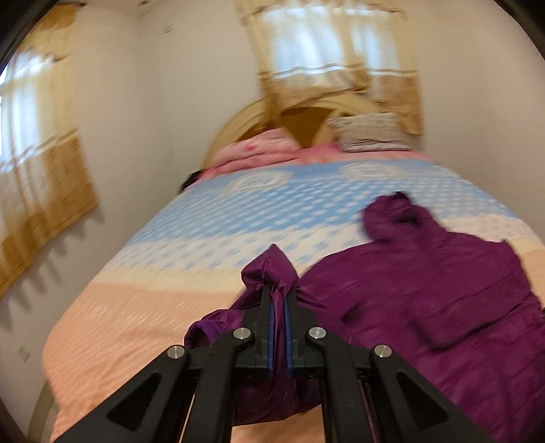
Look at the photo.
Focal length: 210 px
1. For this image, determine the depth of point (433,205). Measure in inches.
approximately 23.2 inches
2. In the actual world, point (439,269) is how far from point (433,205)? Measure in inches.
approximately 14.7 inches
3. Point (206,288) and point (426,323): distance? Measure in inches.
approximately 17.0 inches
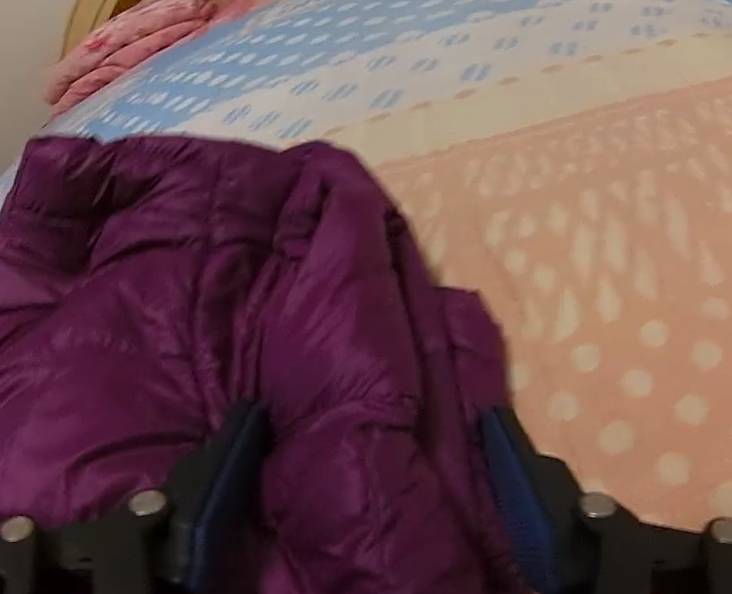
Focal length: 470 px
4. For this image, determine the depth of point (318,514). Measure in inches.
approximately 3.8 inches
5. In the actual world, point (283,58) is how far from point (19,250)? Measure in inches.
approximately 17.4 inches
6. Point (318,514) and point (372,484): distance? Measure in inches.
approximately 0.6 inches
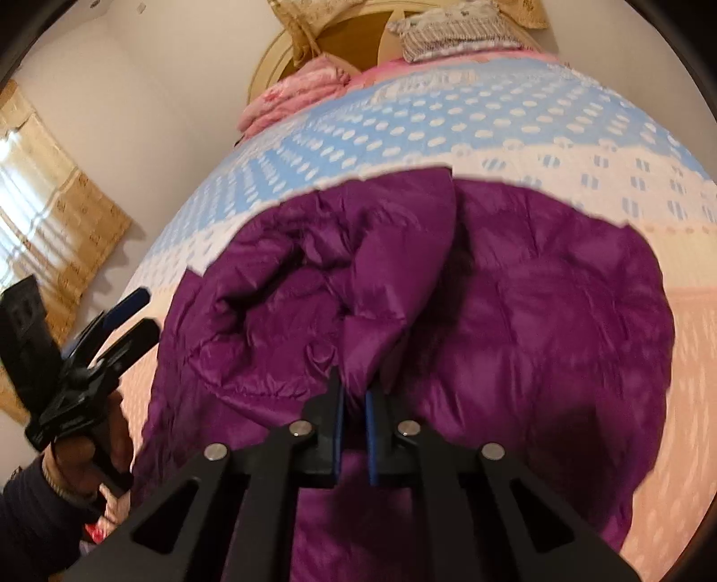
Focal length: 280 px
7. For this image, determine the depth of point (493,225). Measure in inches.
approximately 7.2 inches
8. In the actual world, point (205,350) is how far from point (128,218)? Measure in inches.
approximately 72.1 inches
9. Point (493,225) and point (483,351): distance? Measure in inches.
approximately 4.2 inches
